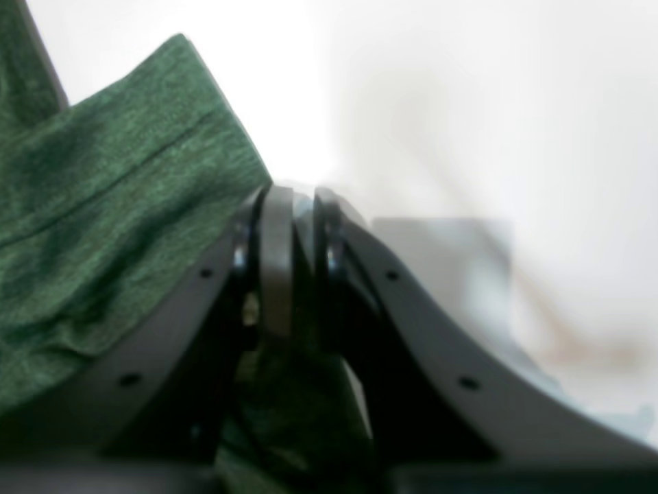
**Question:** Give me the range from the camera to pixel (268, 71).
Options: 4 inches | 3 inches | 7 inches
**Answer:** 4 inches

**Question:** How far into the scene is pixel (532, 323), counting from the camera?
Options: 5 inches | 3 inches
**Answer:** 5 inches

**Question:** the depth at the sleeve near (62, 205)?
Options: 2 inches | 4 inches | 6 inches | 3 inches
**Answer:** 4 inches

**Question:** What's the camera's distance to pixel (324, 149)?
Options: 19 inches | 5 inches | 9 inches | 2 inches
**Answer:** 5 inches

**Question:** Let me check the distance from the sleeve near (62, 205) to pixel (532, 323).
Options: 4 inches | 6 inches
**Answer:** 6 inches

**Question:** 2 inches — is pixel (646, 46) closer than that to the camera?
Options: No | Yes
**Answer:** No

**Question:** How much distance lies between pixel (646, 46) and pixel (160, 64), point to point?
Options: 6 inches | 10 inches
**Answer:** 6 inches

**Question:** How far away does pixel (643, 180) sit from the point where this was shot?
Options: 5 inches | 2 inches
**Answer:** 5 inches

